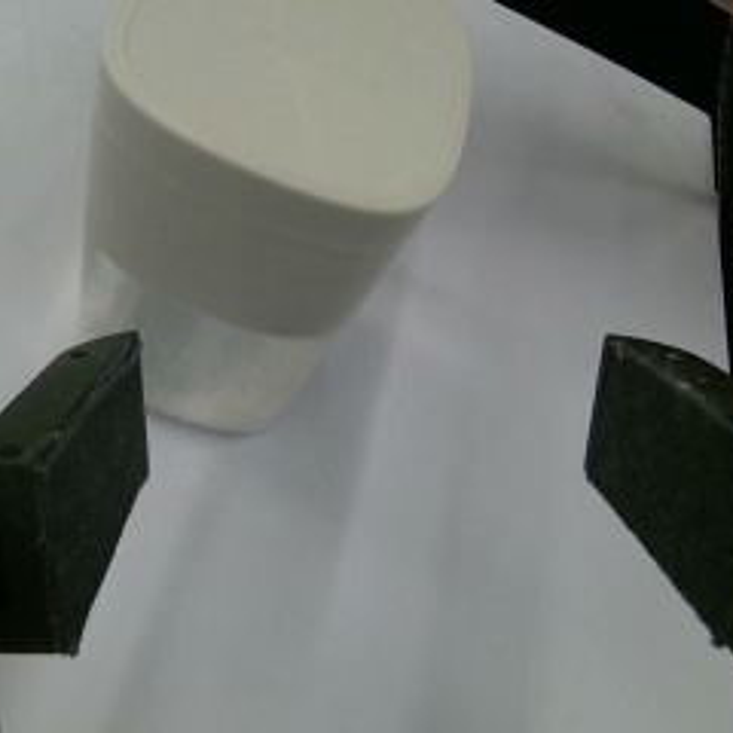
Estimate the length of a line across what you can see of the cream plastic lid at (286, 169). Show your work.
Physical span ≈ 7.1 cm
Opposite edges: (93, 169), (453, 169)
Span in pixels = 453 - 93 = 360 px
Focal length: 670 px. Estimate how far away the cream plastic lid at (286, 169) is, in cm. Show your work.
Distance = focal length · physical span / span in pixels = 670 · 7.1 / 360 = 13.2 cm
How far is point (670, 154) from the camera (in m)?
0.377
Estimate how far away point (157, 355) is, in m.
0.171
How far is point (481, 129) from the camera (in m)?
0.331
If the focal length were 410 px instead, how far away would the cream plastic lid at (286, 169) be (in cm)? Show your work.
Distance = focal length · physical span / span in pixels = 410 · 7.1 / 360 = 8.1 cm
